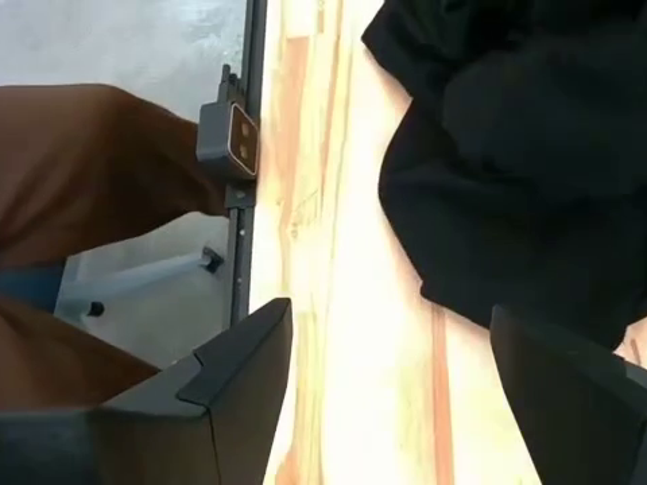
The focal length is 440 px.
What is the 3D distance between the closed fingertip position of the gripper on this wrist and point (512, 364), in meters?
0.029

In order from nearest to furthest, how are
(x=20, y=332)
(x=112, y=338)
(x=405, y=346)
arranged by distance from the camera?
(x=405, y=346)
(x=20, y=332)
(x=112, y=338)

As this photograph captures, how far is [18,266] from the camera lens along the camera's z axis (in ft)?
2.145

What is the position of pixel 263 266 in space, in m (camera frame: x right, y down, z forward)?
(-0.045, 0.018, 0.337)

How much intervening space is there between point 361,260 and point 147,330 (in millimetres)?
921

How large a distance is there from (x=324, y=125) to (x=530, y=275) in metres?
0.196

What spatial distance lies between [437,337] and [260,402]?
235 mm

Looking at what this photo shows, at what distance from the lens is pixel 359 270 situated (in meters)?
0.319

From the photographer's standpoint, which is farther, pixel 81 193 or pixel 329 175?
pixel 81 193

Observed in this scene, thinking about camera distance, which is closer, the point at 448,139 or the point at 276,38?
the point at 448,139

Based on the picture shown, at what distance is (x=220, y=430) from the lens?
0.205 ft

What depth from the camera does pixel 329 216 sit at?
33.5cm

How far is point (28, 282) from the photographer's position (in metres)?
0.673

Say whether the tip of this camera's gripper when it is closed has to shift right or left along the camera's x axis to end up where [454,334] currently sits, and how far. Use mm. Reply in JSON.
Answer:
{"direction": "right", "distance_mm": 72}

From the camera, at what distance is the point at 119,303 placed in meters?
1.133

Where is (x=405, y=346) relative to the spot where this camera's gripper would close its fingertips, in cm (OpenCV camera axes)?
(3.9, 5.2, 18.9)

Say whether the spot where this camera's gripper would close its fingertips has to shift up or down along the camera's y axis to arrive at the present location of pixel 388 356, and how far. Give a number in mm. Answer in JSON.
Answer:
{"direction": "down", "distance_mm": 59}

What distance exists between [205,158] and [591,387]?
11.26 inches

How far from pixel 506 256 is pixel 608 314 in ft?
0.237

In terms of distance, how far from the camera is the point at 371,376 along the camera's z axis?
0.297m

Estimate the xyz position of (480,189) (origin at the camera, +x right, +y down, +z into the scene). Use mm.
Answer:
(109, -37, 295)

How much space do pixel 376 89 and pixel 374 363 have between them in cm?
21.7

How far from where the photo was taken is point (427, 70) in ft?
1.073

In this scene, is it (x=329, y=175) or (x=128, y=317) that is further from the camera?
(x=128, y=317)

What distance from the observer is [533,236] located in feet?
0.947

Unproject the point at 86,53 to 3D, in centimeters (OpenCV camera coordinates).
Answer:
(-77.6, -62.3, 148.5)

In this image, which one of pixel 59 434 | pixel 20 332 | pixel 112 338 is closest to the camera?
pixel 59 434
